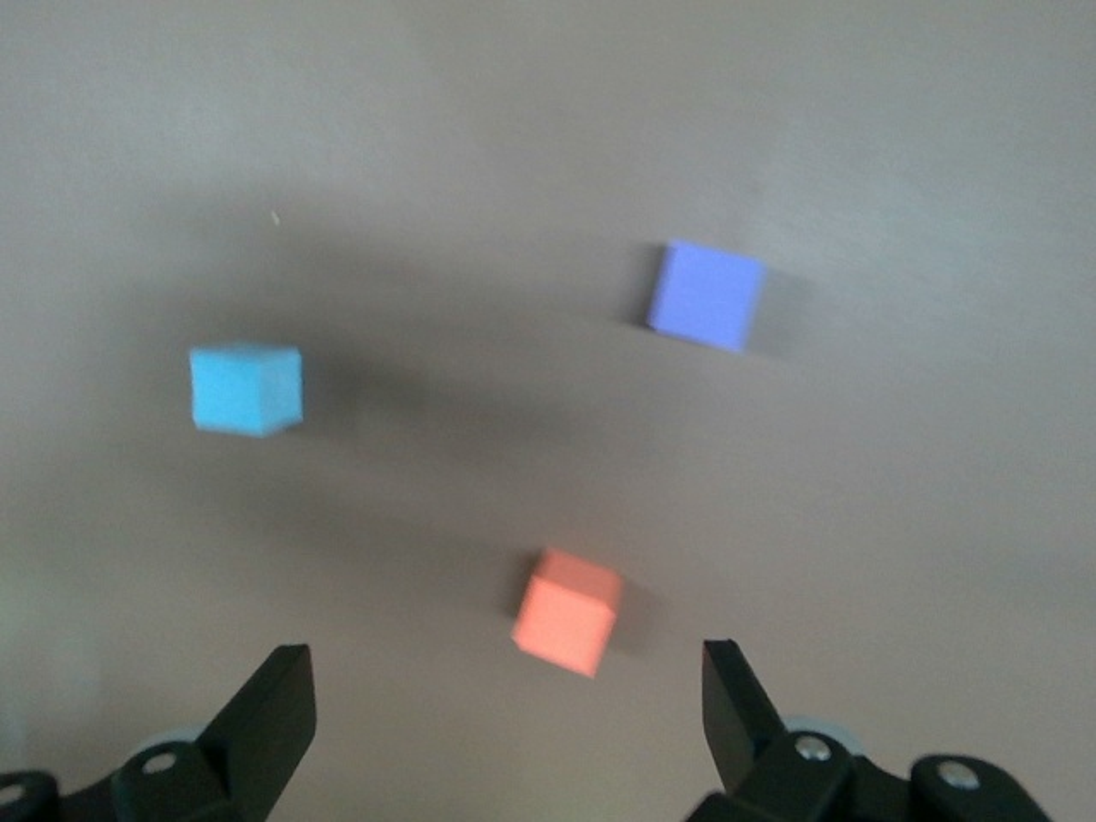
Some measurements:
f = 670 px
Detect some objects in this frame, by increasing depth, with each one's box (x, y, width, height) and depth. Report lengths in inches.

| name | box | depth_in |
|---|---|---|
| light blue cube | [649, 241, 116, 112] | 17.1 |
| orange cube | [512, 548, 111, 130] | 19.9 |
| light blue cube | [190, 342, 113, 95] | 20.2 |

